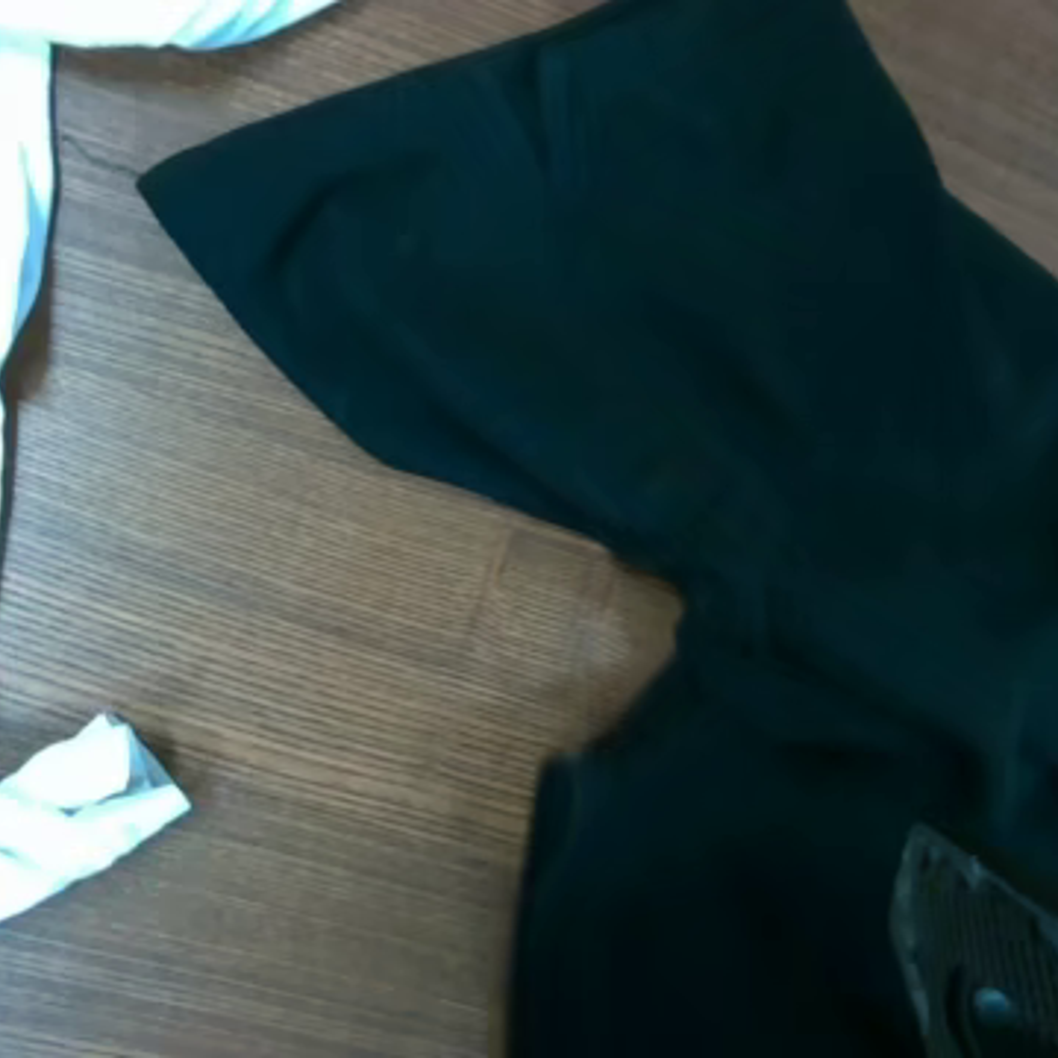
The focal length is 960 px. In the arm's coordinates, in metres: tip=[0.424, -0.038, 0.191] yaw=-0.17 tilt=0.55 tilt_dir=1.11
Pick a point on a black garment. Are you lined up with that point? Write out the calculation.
Black garment: at (601, 254)
Going straight down, the gripper lands at: (323, 682)
Gap right in the image: about 0.086 m
Gap up in the image: about 0.139 m
Image right, in the arm's axes = (cos(yaw), sin(yaw)) = (cos(-0.17), sin(-0.17)) = (0.986, -0.169)
Image up, in the arm's axes = (-sin(yaw), cos(yaw)) = (0.169, 0.986)
Move = gap right * image right + gap up * image up = 0.086 * (0.986, -0.169) + 0.139 * (0.169, 0.986) = (0.108, 0.123) m
New position = tip + move = (0.424, -0.038) + (0.108, 0.123) = (0.532, 0.085) m
Distance to move = sqrt(0.108^2 + 0.123^2) = 0.164 m
Lined up (within 0.02 m)? 0.164 >= 0.02, so no
